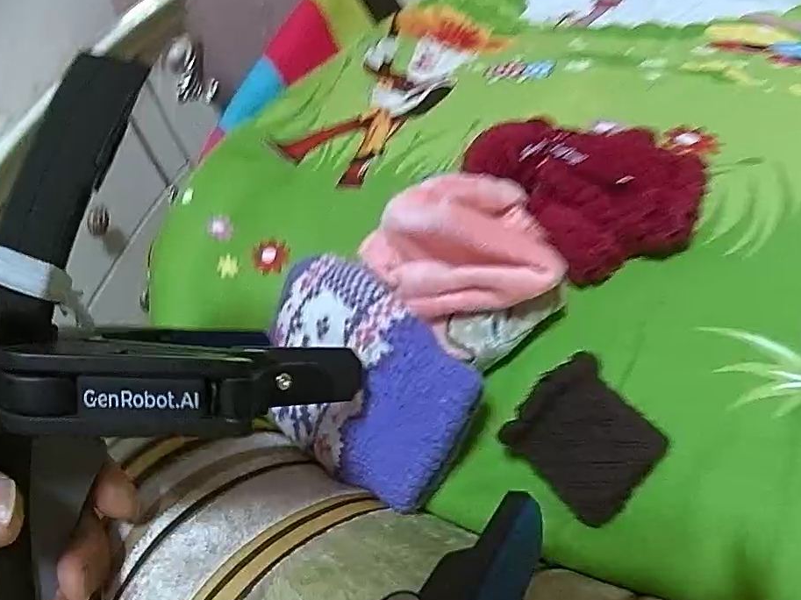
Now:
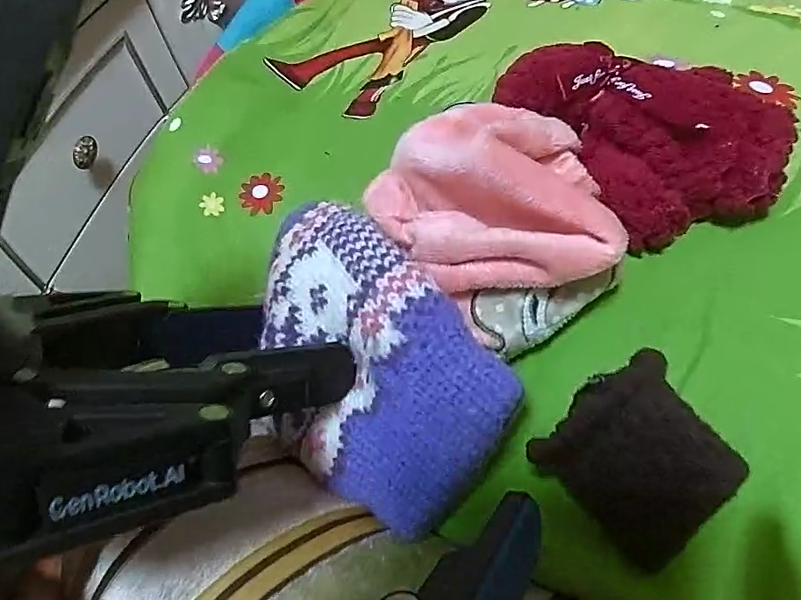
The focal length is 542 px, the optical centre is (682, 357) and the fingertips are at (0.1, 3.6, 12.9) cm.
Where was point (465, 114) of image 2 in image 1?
[436, 184]
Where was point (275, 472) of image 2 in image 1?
[294, 467]
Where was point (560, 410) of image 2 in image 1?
[516, 399]
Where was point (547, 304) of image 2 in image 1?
[505, 323]
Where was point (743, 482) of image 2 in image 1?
[667, 454]
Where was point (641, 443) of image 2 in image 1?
[581, 422]
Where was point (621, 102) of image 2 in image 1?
[561, 166]
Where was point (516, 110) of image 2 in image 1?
[476, 177]
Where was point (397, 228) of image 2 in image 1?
[385, 273]
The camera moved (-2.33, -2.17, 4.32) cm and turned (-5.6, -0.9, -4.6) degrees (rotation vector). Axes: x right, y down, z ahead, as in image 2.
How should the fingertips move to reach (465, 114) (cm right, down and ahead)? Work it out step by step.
Same point in image 1: (436, 184)
Lens distortion: too large to triangulate
Depth ~ 16.7 cm
Right of the camera ~ -7.7 cm
Down from the camera ~ -8.6 cm
Offset = (right, down, depth) - fingertips = (-7.7, -8.6, 16.7) - (0.1, 3.6, 12.9) = (-7.8, -12.2, 3.8) cm
Would the fingertips close on that exact spot? no
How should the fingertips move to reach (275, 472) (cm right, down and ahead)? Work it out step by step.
Same point in image 1: (294, 467)
Lens distortion: too large to triangulate
Depth ~ 13.1 cm
Right of the camera ~ -12.7 cm
Down from the camera ~ 3.6 cm
Offset = (right, down, depth) - fingertips = (-12.7, 3.6, 13.1) - (0.1, 3.6, 12.9) = (-12.8, 0.0, 0.2) cm
Would the fingertips close on that exact spot? no
